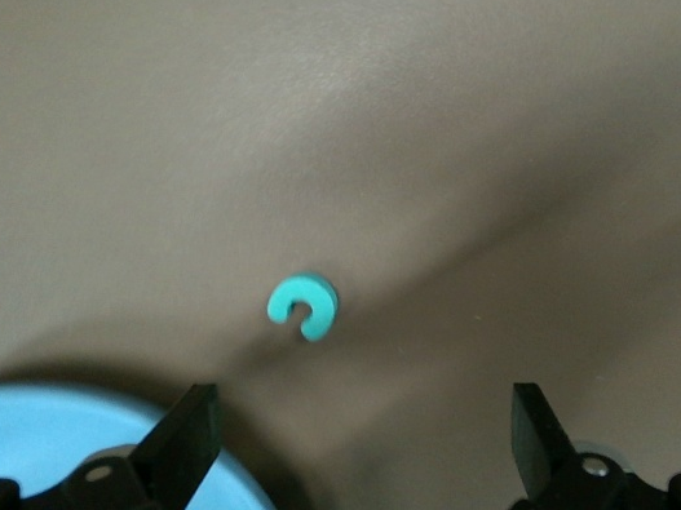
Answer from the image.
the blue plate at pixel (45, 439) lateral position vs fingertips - Left 12.7 cm.
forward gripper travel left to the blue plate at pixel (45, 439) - 2.6 cm.
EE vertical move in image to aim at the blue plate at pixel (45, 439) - Down.
